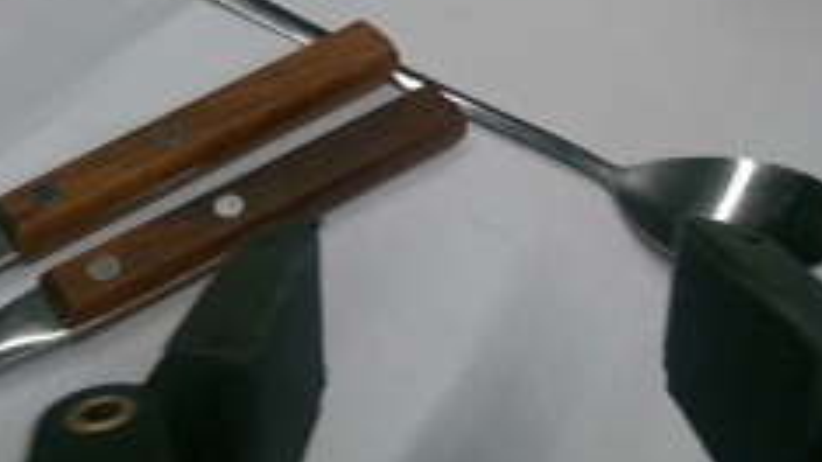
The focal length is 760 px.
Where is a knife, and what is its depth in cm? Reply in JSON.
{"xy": [110, 162], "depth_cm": 15.8}
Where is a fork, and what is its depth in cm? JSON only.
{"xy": [124, 257], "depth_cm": 14.5}
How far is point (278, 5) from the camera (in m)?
0.21
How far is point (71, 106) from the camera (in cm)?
17.9
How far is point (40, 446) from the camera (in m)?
0.06
